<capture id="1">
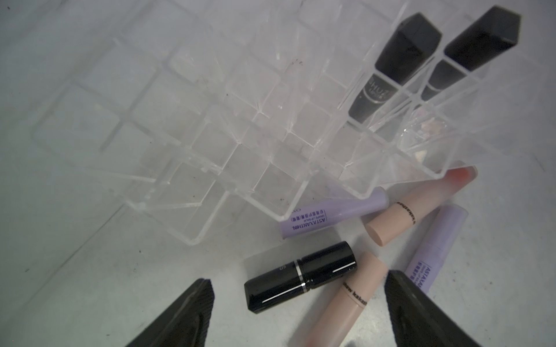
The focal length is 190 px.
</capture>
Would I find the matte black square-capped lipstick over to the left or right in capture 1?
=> right
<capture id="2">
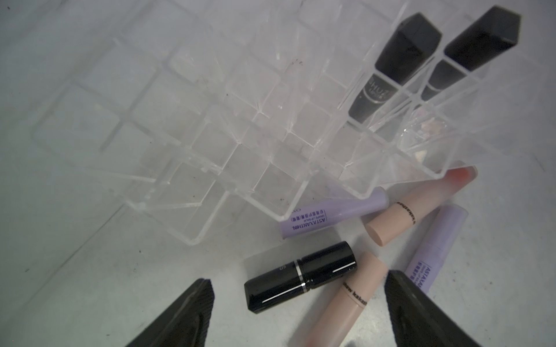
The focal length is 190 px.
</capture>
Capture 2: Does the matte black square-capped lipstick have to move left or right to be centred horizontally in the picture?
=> left
